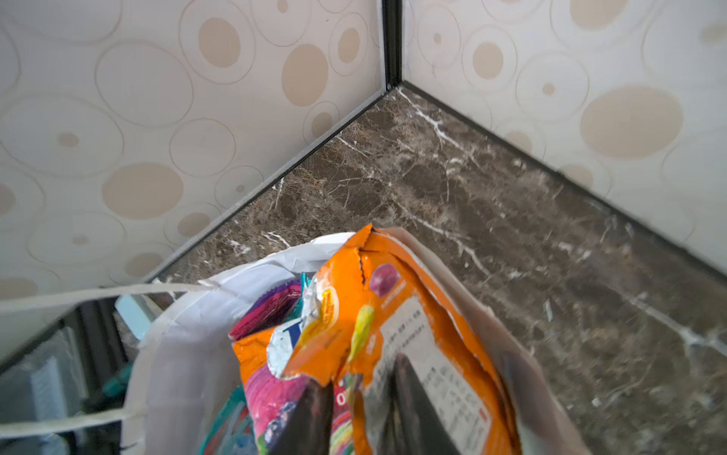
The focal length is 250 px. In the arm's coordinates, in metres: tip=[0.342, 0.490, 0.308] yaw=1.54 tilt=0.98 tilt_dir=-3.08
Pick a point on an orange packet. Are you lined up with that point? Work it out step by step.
Orange packet: pixel (377, 308)
Where the gripper would land if lowered straight down: (391, 373)
Gap right in the image: about 0.008 m, ignoring height (the point only appears left of the landing spot because of the viewpoint)
Gap up in the image: about 0.018 m
Image right, in the arm's axes = (cos(yaw), sin(yaw)) = (cos(1.54), sin(1.54)) = (0.031, 1.000)
Image up, in the arm's axes = (-sin(yaw), cos(yaw)) = (-1.000, 0.031)
Move = gap right * image right + gap up * image up = 0.008 * (0.031, 1.000) + 0.018 * (-1.000, 0.031) = (-0.018, 0.009) m
Target = tip + move = (0.342, 0.490) + (-0.018, 0.009) = (0.324, 0.499) m
Length of the move = sqrt((-0.018)^2 + 0.009^2) = 0.02012 m
Lined up (within 0.02 m)? 0.02012 >= 0.02, so no
